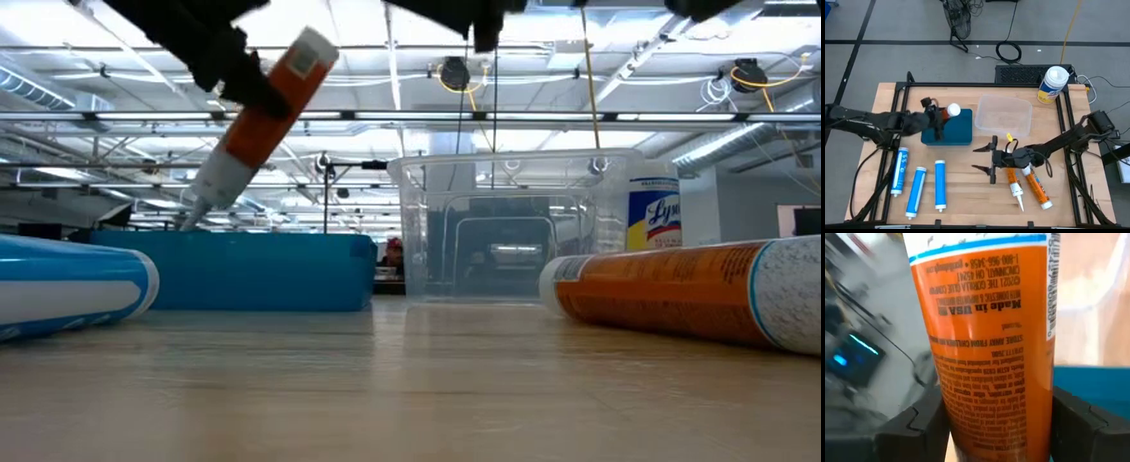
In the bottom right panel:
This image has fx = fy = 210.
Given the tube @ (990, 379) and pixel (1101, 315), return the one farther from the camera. Pixel (1101, 315)
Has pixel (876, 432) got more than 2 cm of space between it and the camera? Yes
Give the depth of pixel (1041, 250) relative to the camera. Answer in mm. 54 mm
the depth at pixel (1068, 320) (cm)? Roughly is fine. 37 cm
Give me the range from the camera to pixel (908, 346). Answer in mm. 2291 mm
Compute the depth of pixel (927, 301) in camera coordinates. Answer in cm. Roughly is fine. 6 cm
